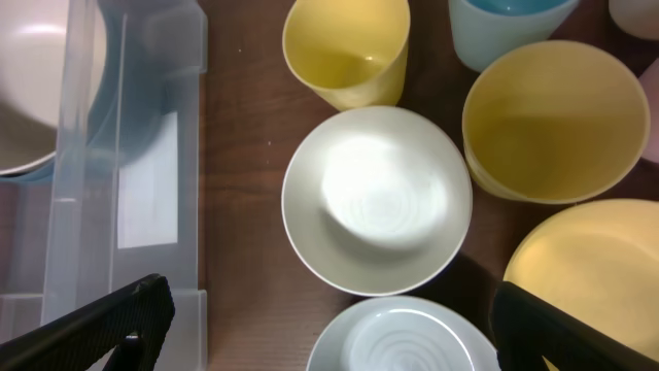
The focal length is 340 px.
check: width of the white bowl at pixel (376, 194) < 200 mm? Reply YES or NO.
YES.
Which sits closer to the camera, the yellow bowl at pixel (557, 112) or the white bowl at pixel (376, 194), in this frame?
Closer: the yellow bowl
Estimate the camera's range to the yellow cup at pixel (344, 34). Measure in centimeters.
Approximately 24.0 cm.
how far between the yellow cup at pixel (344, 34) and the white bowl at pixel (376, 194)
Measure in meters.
I'd say 0.119 m.
